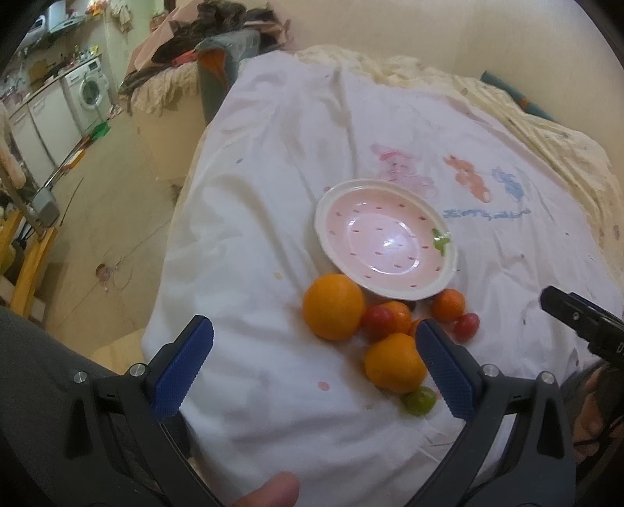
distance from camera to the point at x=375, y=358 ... 19 cm.
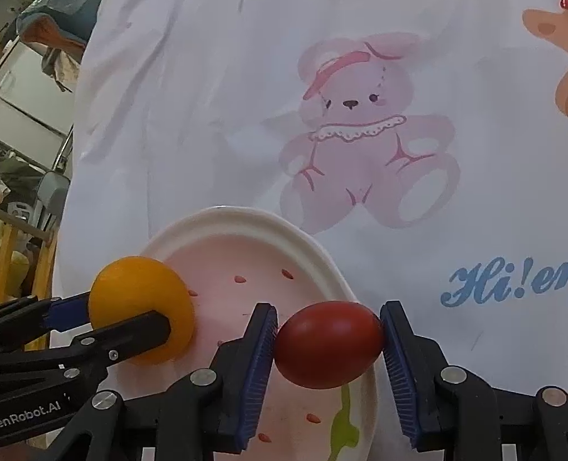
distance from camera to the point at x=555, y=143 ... 12 cm.
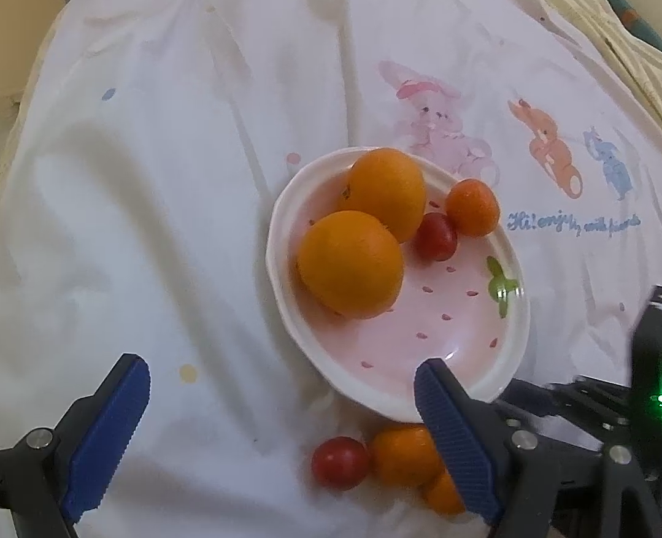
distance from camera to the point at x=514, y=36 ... 49 cm.
